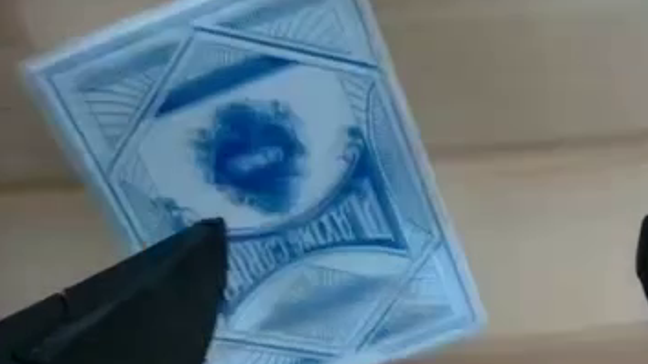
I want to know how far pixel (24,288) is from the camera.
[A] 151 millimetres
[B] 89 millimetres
A
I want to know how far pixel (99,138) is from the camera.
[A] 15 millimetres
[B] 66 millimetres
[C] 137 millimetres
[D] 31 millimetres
C
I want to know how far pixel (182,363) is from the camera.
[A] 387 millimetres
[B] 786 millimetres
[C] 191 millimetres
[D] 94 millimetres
D
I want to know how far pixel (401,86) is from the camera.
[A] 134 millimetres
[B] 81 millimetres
A
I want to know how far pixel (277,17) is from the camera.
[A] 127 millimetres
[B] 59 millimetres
A
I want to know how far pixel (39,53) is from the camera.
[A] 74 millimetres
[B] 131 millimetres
B
